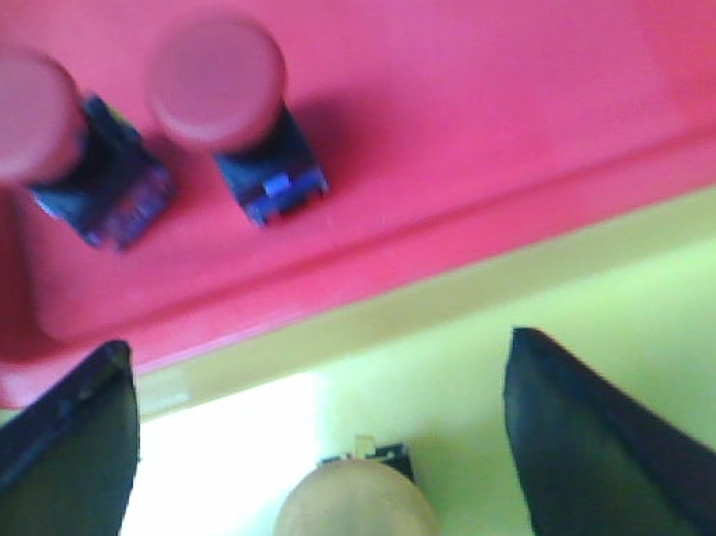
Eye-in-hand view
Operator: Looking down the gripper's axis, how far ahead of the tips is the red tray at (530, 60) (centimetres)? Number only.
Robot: 16.1
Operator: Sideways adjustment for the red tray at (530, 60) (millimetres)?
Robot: 75 right
